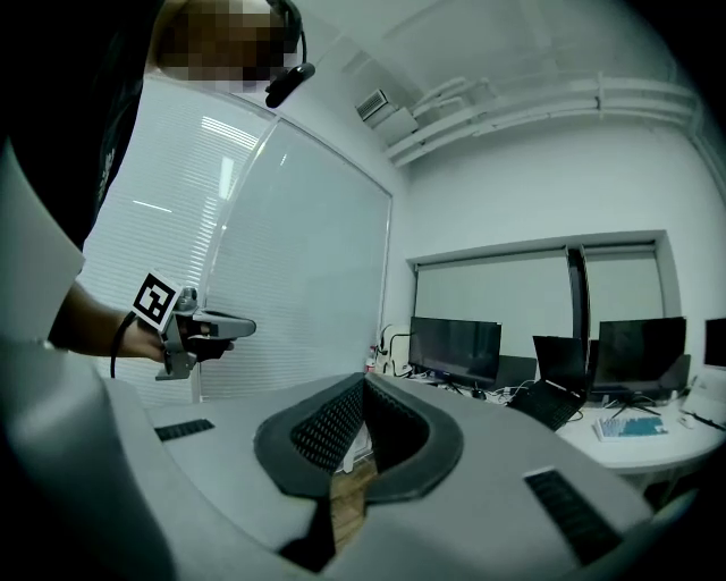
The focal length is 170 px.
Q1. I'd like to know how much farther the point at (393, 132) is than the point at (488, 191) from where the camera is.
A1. 27.7 centimeters.

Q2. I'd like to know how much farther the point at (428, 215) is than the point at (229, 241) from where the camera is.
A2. 88.5 centimeters.

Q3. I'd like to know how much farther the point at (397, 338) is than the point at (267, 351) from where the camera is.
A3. 40.3 centimeters.

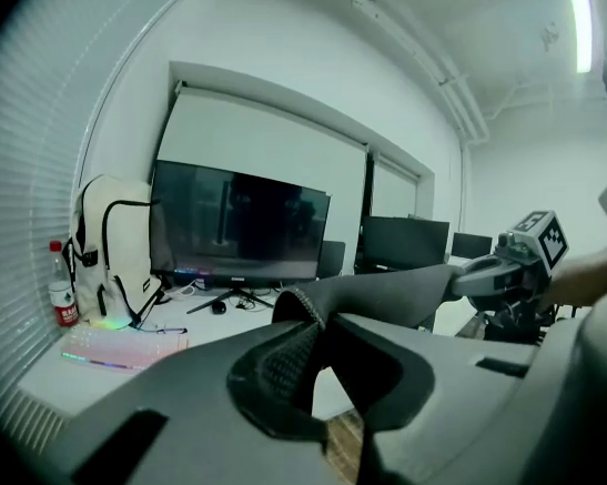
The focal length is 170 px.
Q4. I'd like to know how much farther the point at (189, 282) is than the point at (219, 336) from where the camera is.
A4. 17.7 centimeters.

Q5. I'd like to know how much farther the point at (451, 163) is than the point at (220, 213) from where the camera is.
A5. 104.1 centimeters.

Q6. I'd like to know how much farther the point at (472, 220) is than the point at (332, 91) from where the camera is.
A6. 108.7 centimeters.

